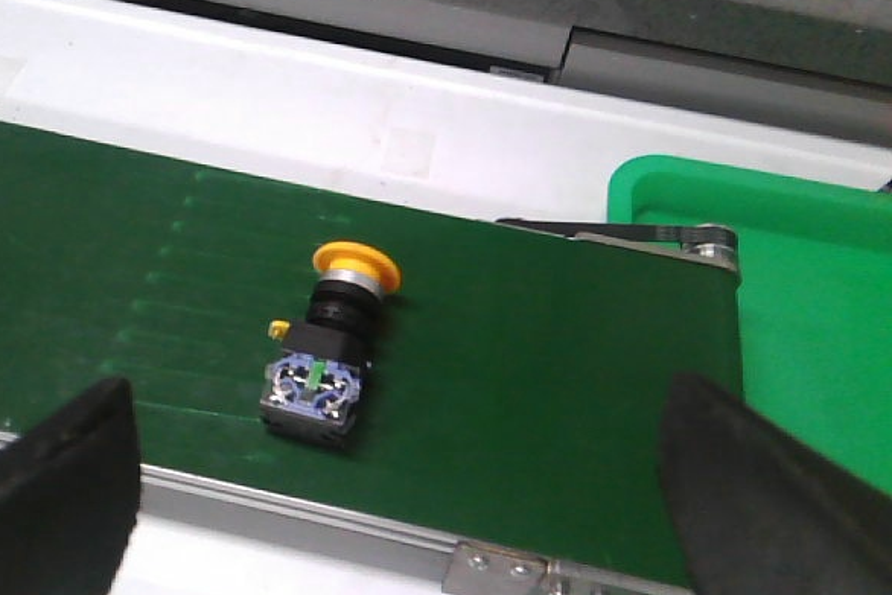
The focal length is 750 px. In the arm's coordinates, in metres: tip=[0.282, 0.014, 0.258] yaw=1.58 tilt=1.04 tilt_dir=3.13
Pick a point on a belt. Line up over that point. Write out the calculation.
Belt: pixel (557, 367)
Where the gripper would land: below the image
Error right in the image ≈ 0.068 m
Error up in the image ≈ 0.106 m
Image right, in the arm's axes = (cos(yaw), sin(yaw)) = (cos(1.58), sin(1.58)) = (-0.009, 1.000)
Image up, in the arm's axes = (-sin(yaw), cos(yaw)) = (-1.000, -0.009)
Move = error right × image right + error up × image up = 0.068 × (-0.009, 1.000) + 0.106 × (-1.000, -0.009) = (-0.107, 0.067) m
Goal = tip + move = (0.282, 0.014) + (-0.107, 0.067) = (0.175, 0.081) m
Distance to move = √((-0.107)² + 0.067²) = 0.126 m
Lined up to begin with (within 0.02 m)? 0.126 ≥ 0.02, so no
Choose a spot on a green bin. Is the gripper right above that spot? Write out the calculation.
Green bin: pixel (770, 276)
Where the gripper would land: below the image
Error right in the image ≈ 0.216 m
Error up in the image ≈ 0.203 m
Image right, in the arm's axes = (cos(yaw), sin(yaw)) = (cos(1.58), sin(1.58)) = (-0.009, 1.000)
Image up, in the arm's axes = (-sin(yaw), cos(yaw)) = (-1.000, -0.009)
Move = error right × image right + error up × image up = 0.216 × (-0.009, 1.000) + 0.203 × (-1.000, -0.009) = (-0.205, 0.214) m
Goal = tip + move = (0.282, 0.014) + (-0.205, 0.214) = (0.077, 0.228) m
Distance to move = √((-0.205)² + 0.214²) = 0.296 m
Lined up (within 0.02 m)? 0.296 ≥ 0.02, so no
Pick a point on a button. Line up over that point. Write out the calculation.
Button: pixel (326, 353)
Where the gripper would land: below the image
Error right in the image ≈ -0.028 m
Error up in the image ≈ 0.093 m
Image right, in the arm's axes = (cos(yaw), sin(yaw)) = (cos(1.58), sin(1.58)) = (-0.009, 1.000)
Image up, in the arm's axes = (-sin(yaw), cos(yaw)) = (-1.000, -0.009)
Move = error right × image right + error up × image up = -0.028 × (-0.009, 1.000) + 0.093 × (-1.000, -0.009) = (-0.093, -0.029) m
Goal = tip + move = (0.282, 0.014) + (-0.093, -0.029) = (0.189, -0.015) m
Distance to move = √((-0.093)² + (-0.029)²) = 0.097 m
Lined up to begin with (within 0.02 m)? 0.097 ≥ 0.02, so no
